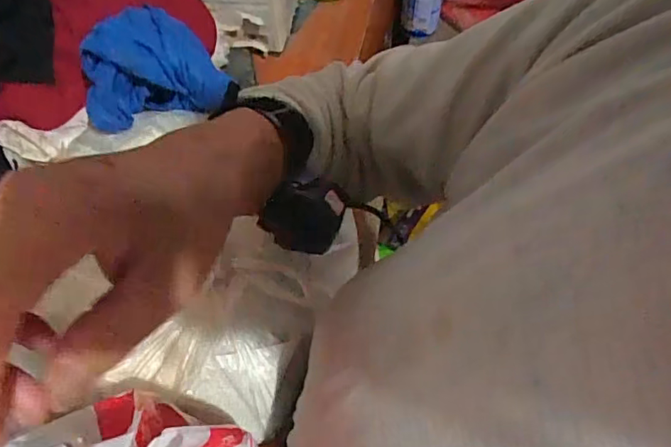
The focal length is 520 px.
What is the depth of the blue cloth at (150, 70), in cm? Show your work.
Endpoints: (87, 88), (237, 88)
Physical span: about 13.3 cm
Span in the image = 237 - 87 = 150 px
Depth = focal length * physical span / span in the image = 520 * 13.3 / 150 = 46.1 cm
